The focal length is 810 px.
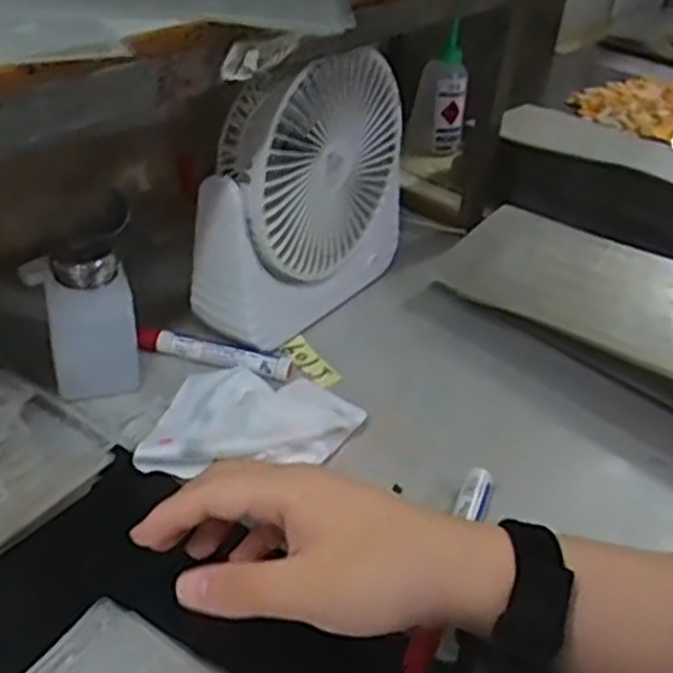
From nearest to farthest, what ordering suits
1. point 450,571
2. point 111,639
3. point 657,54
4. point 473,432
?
1. point 450,571
2. point 111,639
3. point 473,432
4. point 657,54

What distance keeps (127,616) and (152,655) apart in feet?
0.09

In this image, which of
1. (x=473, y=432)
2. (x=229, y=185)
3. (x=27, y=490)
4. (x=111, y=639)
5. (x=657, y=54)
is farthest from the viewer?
(x=657, y=54)

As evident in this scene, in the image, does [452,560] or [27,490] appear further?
[27,490]

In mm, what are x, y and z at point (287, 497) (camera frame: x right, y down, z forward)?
(-21, 69, 350)

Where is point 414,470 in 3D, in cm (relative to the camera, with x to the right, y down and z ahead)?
(4.9, 8.4, 51.1)

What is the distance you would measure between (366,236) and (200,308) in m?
0.14

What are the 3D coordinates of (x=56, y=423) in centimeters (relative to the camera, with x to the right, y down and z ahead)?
(-17.4, 5.4, 50.0)

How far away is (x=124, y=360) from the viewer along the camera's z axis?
532 mm

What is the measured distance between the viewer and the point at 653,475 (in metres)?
0.54

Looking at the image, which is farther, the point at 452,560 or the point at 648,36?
the point at 648,36

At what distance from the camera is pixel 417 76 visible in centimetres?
87.4

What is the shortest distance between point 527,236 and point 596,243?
2.16 inches

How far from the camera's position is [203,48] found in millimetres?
399

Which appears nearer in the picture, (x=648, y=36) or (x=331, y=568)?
(x=331, y=568)

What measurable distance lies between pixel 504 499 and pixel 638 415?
0.399 feet

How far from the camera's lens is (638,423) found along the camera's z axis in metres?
0.57

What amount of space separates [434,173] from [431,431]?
0.47 m

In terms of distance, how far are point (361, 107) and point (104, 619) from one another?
368 mm

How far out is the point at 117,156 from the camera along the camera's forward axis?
77.1 cm

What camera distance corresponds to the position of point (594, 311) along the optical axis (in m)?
0.60

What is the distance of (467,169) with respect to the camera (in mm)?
802

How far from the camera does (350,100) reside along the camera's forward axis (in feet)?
1.82
